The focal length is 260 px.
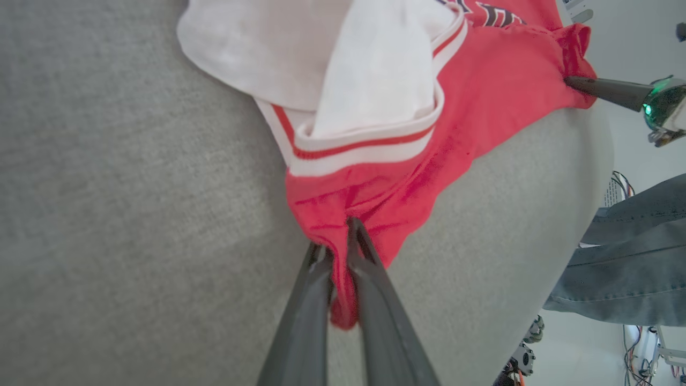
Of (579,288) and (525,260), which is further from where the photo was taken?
(579,288)

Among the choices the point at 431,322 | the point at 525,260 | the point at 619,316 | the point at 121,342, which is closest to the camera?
the point at 121,342

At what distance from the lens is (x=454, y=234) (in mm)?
169

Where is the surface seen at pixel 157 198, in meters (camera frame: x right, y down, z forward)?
(-0.070, 0.006, 0.099)

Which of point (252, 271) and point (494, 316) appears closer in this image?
point (252, 271)

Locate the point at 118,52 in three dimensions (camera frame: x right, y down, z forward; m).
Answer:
(-0.090, -0.053, 0.102)

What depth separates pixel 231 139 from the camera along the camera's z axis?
0.11 meters

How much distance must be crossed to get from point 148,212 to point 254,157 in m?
0.04

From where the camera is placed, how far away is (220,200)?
10.8cm

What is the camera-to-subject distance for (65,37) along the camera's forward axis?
95mm

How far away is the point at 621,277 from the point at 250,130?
86.8 cm

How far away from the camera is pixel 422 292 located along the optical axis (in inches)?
5.92

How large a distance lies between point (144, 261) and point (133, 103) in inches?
2.40

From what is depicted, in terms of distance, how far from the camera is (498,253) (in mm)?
188

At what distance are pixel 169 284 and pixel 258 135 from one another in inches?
2.71

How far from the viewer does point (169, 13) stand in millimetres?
113

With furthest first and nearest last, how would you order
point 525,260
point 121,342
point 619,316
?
1. point 619,316
2. point 525,260
3. point 121,342

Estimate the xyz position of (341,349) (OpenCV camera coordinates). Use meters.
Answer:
(-0.001, 0.073, 0.115)

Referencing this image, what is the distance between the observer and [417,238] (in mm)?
155

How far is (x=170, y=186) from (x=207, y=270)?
3.6 cm

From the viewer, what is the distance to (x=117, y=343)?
0.284 feet

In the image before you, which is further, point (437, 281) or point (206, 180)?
point (437, 281)
